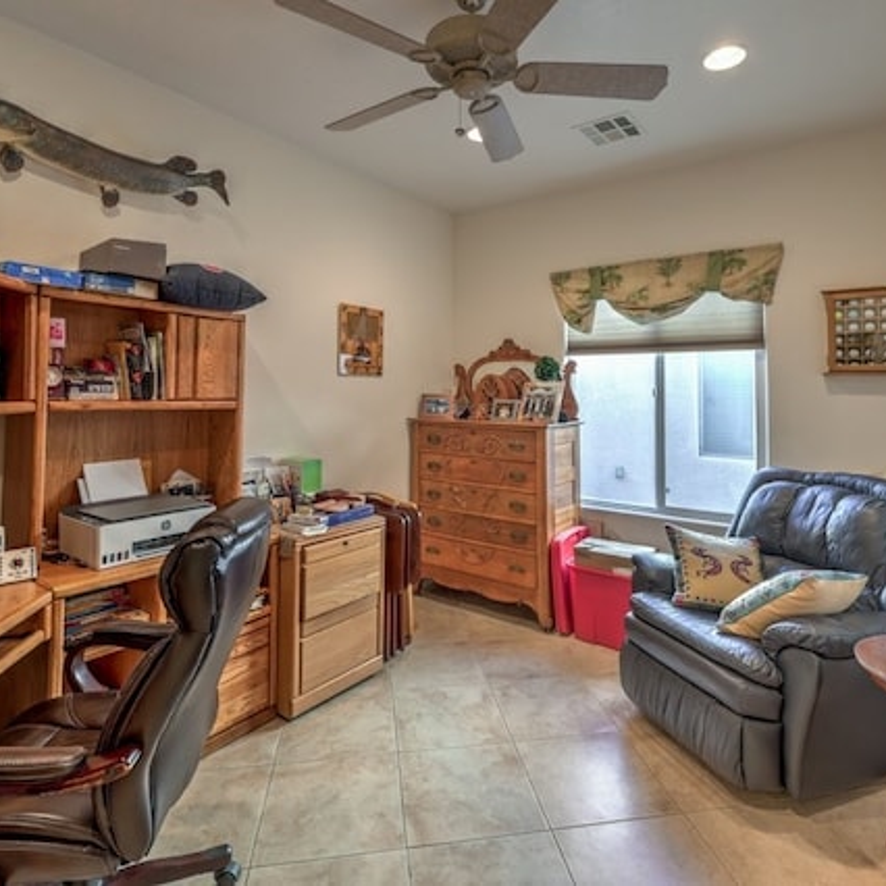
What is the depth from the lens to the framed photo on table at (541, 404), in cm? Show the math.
Edge pixels: (522, 402), (562, 402)
Real span across the line of sight ~ 25.8 cm
Span in pixels = 562 - 522 = 40 px
Focal length ~ 570 px
Distance = focal length * real span / span in pixels = 570 * 25.8 / 40 = 367.6 cm
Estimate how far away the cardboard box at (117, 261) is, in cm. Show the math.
Edge pixels: (79, 254), (167, 265)
Real span across the line of sight ~ 33.0 cm
Span in pixels = sqrt((167 - 79)**2 + (265 - 254)**2) = 89 px
Distance = focal length * real span / span in pixels = 570 * 33.0 / 89 = 211.3 cm
